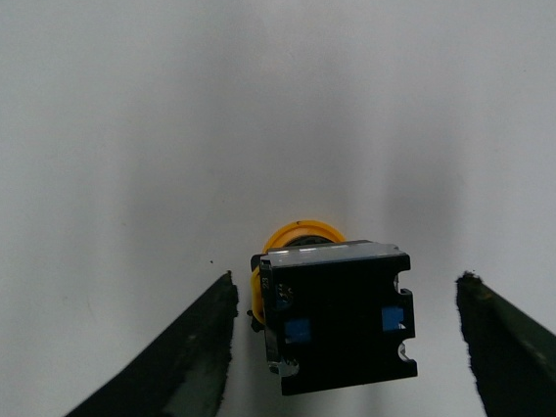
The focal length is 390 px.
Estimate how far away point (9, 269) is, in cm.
14.9
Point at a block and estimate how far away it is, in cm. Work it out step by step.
Position in the image: (338, 318)
Opposite edges: (263, 323), (412, 304)
Size in pixels = √((412 − 263)² + (323 − 304)²) = 150 px
Real size ≈ 3.6 cm
Distance = focal length × real size ÷ size in pixels = 390 × 3.6 ÷ 150 = 9.4 cm
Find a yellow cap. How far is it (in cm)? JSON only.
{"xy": [302, 233], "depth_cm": 15.8}
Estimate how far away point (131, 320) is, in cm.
15.5
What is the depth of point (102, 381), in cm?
15.3
